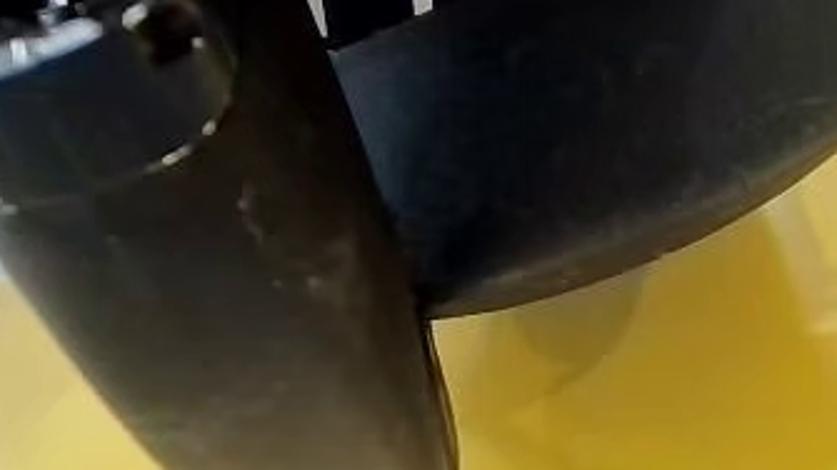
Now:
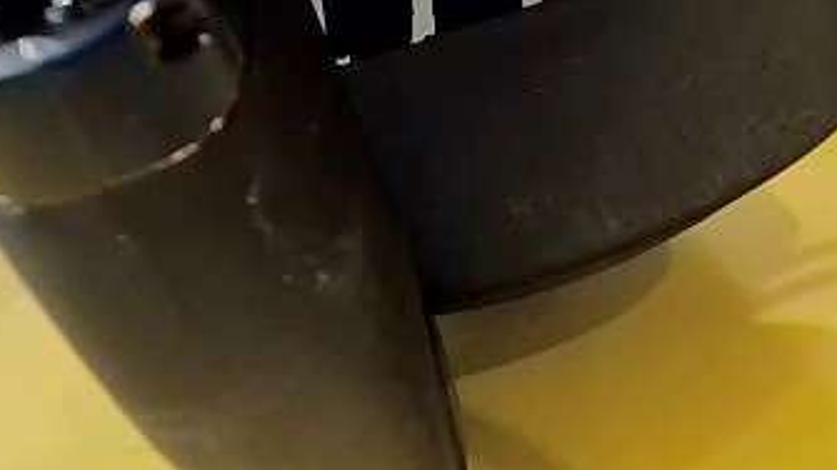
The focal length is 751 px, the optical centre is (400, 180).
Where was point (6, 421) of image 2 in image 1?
hidden
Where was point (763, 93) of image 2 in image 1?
moved
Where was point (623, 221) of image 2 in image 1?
on the gripper
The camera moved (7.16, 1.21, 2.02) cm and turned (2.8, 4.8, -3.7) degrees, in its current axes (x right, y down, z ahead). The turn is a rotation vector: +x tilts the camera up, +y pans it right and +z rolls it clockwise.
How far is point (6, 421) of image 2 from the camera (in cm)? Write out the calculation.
Match in image 1: hidden, so can't triangulate
Depth by eye ≈ 18.3 cm
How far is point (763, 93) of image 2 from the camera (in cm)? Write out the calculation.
Match in image 1: it moved, so can't triangulate
Depth by eye ≈ 8.5 cm
